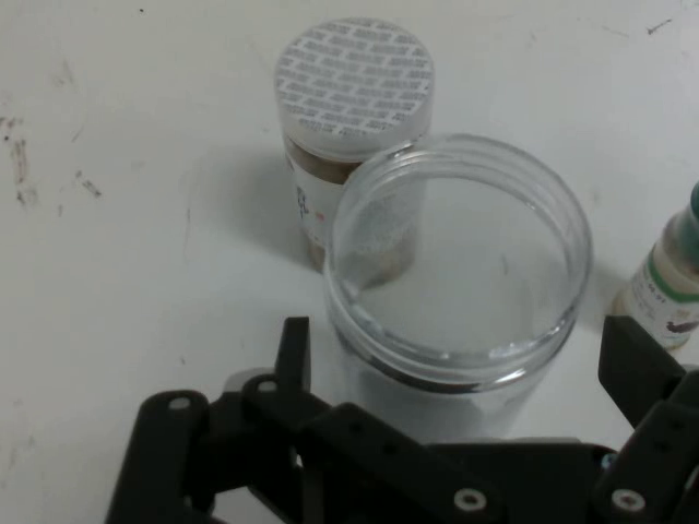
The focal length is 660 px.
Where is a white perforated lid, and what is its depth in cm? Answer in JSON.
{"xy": [355, 79], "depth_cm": 26.0}
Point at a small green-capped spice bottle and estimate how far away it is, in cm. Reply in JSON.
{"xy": [661, 295], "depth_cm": 28.4}
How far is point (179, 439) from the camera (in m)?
0.118
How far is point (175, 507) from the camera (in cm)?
9.9
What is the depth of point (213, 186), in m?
0.379
